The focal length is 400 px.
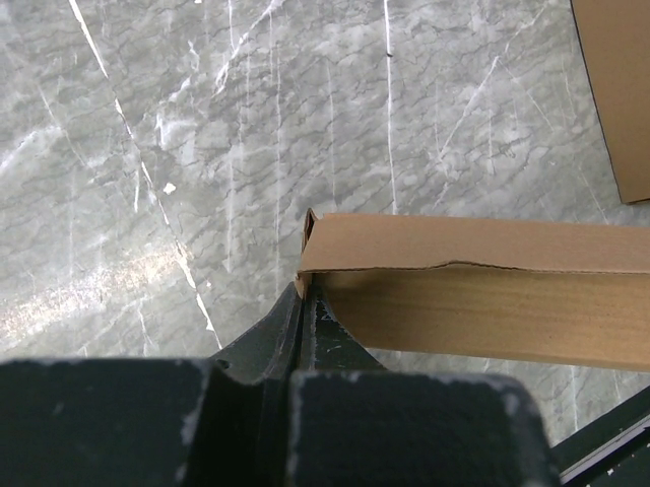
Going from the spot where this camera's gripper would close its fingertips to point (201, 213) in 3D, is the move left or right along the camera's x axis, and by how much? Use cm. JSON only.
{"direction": "left", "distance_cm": 6.7}

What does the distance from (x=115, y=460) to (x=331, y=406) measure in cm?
1.6

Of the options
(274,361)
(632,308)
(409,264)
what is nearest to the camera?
(274,361)

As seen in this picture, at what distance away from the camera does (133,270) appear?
0.743 ft

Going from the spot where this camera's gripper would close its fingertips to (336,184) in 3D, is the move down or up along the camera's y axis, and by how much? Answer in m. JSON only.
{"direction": "up", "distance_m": 0.057}

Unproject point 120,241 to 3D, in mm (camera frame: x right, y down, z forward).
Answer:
(-116, -2, 226)

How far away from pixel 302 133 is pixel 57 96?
0.143 metres

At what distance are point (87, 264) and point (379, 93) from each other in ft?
0.685

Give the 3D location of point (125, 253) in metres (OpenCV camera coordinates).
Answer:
(-0.113, 0.004, 0.226)

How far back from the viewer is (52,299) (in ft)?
0.712

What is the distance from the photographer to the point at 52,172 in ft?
0.730

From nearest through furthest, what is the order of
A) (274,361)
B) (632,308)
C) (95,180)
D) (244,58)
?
(274,361) < (632,308) < (95,180) < (244,58)

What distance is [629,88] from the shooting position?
27.5 cm

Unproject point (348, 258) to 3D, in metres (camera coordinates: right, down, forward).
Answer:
(0.008, 0.004, 0.128)

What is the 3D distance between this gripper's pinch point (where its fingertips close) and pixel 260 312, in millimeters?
97

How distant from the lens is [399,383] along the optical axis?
1.28 inches

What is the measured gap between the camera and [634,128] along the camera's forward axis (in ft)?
0.910

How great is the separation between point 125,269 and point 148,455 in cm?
22.0

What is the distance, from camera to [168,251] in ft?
0.758

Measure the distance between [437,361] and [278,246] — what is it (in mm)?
126

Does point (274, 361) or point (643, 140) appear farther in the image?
point (643, 140)

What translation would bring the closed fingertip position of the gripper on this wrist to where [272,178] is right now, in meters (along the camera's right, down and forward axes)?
(-0.026, -0.060, 0.097)

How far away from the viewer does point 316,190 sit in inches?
9.90

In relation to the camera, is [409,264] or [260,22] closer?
[409,264]

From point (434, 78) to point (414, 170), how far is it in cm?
6.9

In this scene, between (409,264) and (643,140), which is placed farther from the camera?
(643,140)

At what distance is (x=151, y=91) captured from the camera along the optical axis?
0.779 feet
